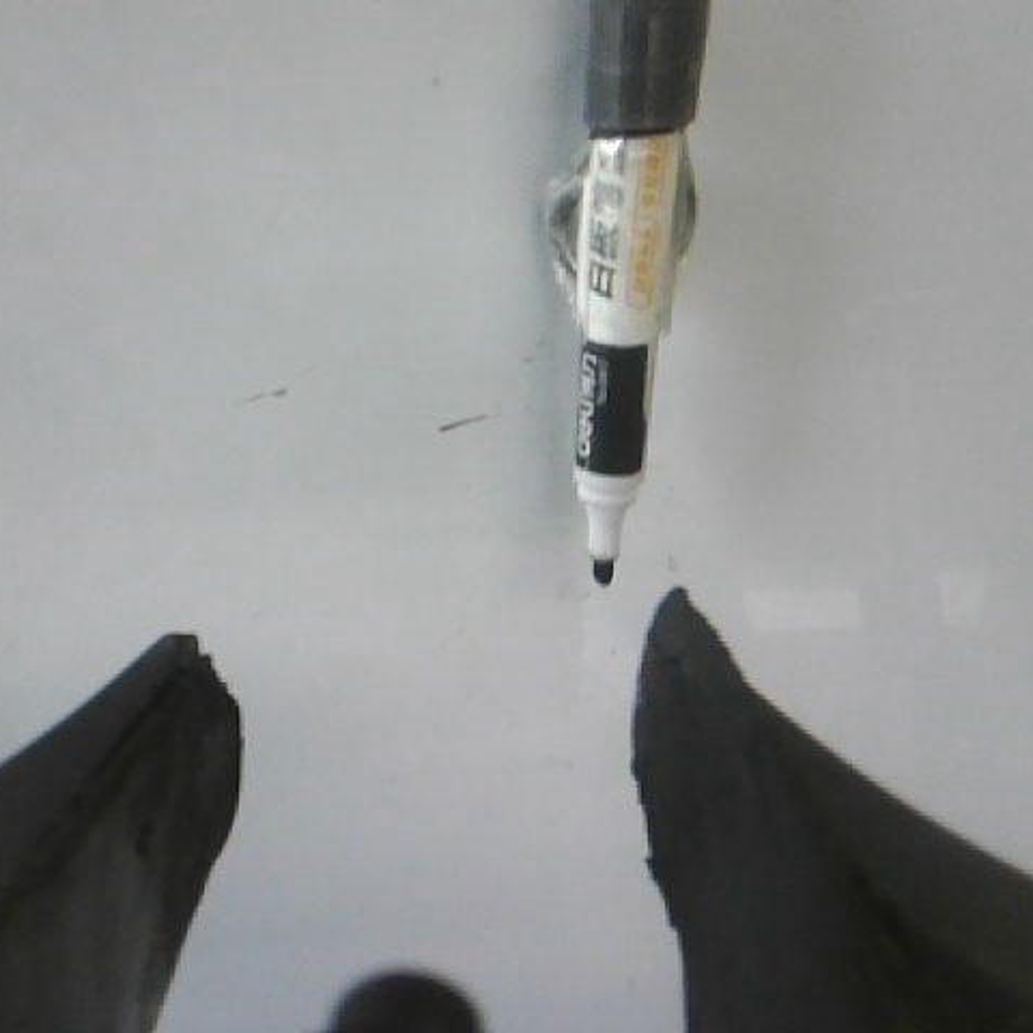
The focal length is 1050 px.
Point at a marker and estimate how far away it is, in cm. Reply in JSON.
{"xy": [644, 41], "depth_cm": 18.4}
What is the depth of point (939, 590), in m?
0.263
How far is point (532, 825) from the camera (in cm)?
30.2
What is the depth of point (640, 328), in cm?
20.6
